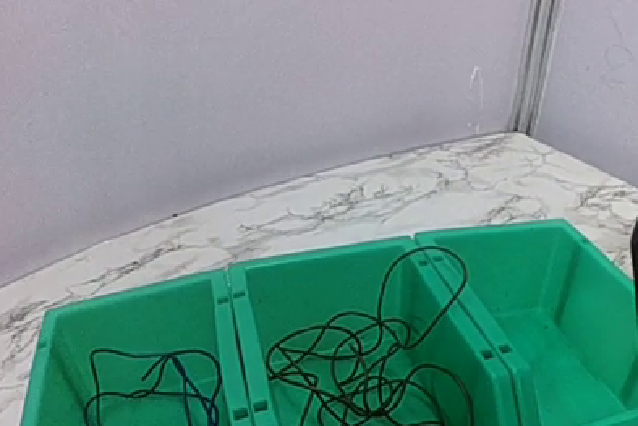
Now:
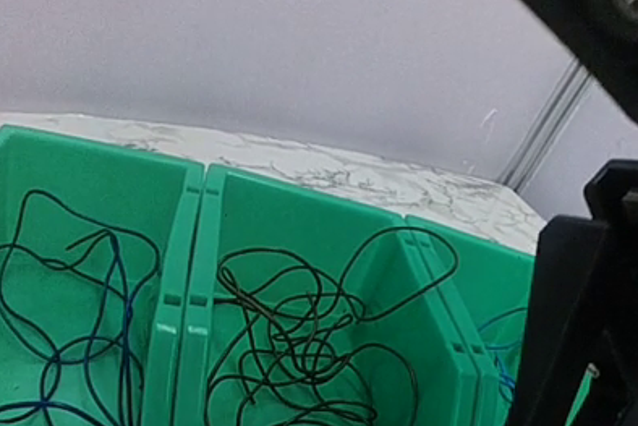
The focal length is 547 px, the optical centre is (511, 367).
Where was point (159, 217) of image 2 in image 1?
[204, 330]
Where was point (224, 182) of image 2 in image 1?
[245, 278]
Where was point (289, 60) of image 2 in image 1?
[265, 110]
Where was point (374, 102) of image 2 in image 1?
[361, 110]
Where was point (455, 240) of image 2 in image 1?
[467, 239]
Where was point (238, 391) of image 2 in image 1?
out of view
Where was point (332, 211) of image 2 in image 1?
[348, 260]
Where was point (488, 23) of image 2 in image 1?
out of view
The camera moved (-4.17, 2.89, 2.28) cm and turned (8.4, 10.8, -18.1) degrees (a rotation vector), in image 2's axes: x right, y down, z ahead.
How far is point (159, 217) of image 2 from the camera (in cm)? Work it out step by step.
Match in image 1: (204, 330)
Lens distortion: too large to triangulate
Depth ≈ 23.7 cm
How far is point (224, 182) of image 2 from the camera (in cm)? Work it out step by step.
Match in image 1: (245, 278)
Lens distortion: too large to triangulate
Depth ≈ 23.8 cm
